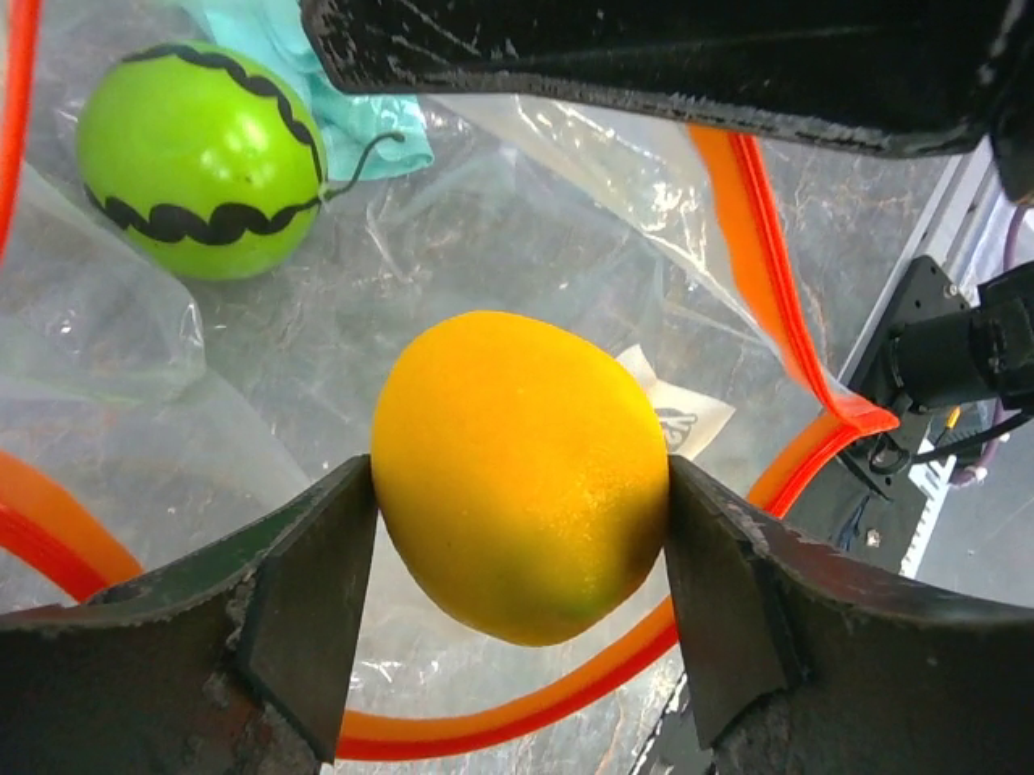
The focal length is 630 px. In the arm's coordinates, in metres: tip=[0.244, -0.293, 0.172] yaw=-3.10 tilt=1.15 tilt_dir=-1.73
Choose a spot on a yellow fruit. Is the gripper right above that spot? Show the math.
Yellow fruit: pixel (517, 436)
Spot straight below the gripper: (516, 467)
Gap right in the picture: about -0.012 m
Gap up in the picture: about 0.002 m
Picture right, in the arm's axes = (cos(yaw), sin(yaw)) = (cos(-3.10), sin(-3.10)) = (-0.999, -0.042)
Picture up, in the arm's axes = (-sin(yaw), cos(yaw)) = (0.042, -0.999)
Move = gap right * picture right + gap up * picture up = -0.012 * (-0.999, -0.042) + 0.002 * (0.042, -0.999) = (0.012, -0.001) m
Target = tip + move = (0.244, -0.293) + (0.012, -0.001) = (0.256, -0.294) m
Distance to move = sqrt(0.012^2 + (-0.001)^2) = 0.012 m
Lined up (within 0.02 m)? 0.012 < 0.02, so yes
